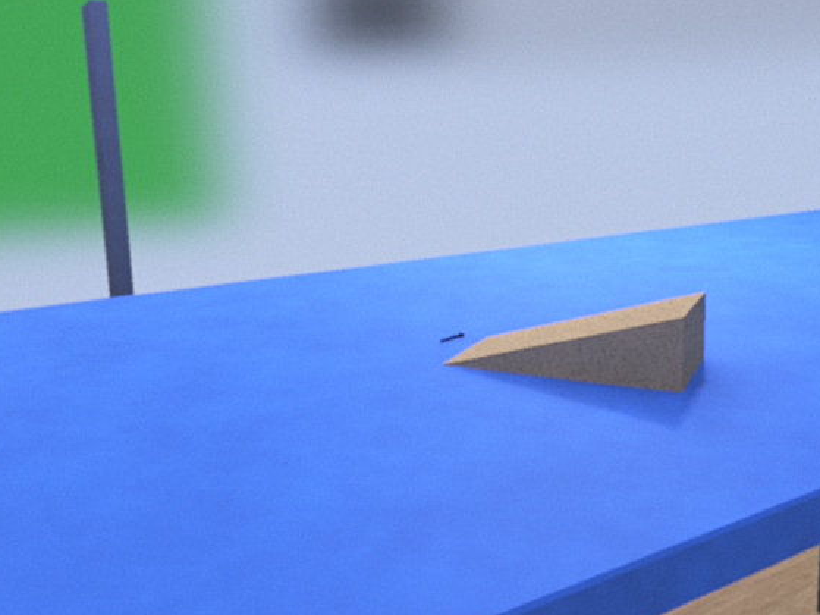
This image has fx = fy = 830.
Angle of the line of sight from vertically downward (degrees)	77°
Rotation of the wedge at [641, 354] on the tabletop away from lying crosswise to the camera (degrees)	29°
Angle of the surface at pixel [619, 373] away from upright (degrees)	0°
